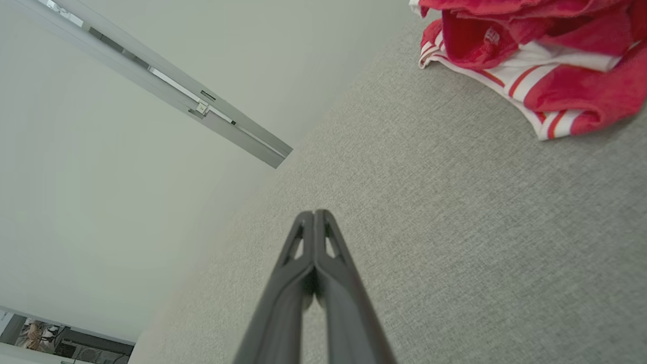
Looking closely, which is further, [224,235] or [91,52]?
[91,52]

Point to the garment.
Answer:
[556,42]

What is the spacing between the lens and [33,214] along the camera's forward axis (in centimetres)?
77.3

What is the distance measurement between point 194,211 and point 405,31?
2.380ft

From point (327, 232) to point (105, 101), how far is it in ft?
2.548

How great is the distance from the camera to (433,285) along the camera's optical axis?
178 mm

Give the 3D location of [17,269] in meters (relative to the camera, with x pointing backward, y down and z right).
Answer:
(-0.859, 0.276, -0.965)

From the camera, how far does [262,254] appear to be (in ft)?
1.113

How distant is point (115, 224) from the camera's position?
840 mm

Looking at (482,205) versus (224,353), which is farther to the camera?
(224,353)

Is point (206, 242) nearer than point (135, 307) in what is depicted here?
Yes

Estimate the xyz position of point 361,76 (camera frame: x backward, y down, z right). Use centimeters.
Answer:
(-41.4, -13.9, 4.9)

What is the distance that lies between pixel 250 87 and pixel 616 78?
0.654 metres

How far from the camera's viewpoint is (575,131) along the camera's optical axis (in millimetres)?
156

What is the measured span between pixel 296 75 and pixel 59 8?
488 mm

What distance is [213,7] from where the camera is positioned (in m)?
0.607

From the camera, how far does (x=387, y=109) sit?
0.303m

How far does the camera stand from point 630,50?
0.506ft
